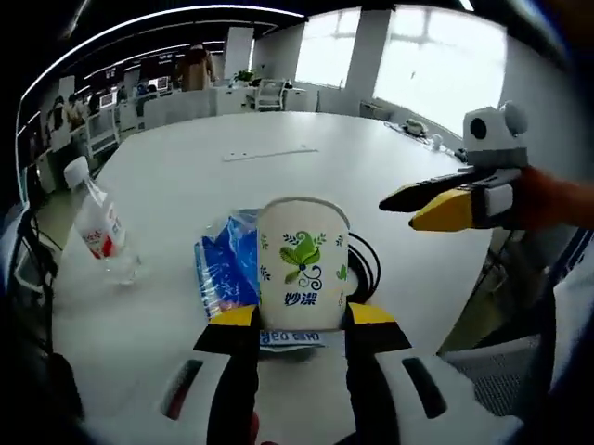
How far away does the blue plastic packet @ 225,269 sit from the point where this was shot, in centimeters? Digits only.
21.0

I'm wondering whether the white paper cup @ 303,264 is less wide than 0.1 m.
Yes

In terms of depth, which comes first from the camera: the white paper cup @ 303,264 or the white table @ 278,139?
white paper cup

